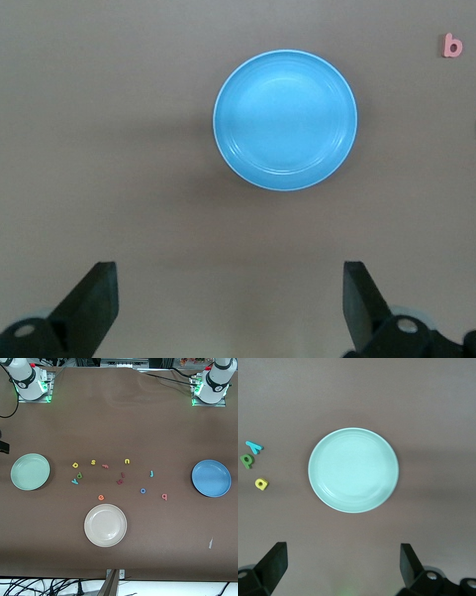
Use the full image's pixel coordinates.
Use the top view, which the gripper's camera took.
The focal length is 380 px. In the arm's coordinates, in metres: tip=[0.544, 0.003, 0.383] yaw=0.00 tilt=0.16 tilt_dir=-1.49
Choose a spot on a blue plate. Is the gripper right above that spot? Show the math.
Blue plate: at (284, 121)
Where the gripper would land: (244, 102)
Offset right in the image ≈ 0.056 m
Offset up in the image ≈ -0.028 m
Image right, in the arm's axes = (cos(yaw), sin(yaw)) = (cos(0.00), sin(0.00)) = (1.000, 0.000)
Image up, in the arm's axes = (-sin(yaw), cos(yaw)) = (0.000, 1.000)
Move = offset right · image right + offset up · image up = 0.056 · (1.000, 0.000) + (-0.028) · (0.000, 1.000) = (0.056, -0.028) m
Goal = tip + move = (0.544, 0.003) + (0.056, -0.028) = (0.600, -0.025) m
Length of the move = √(0.056² + (-0.028)²) = 0.063 m
Lined up (within 0.02 m)? 0.063 ≥ 0.02, so no
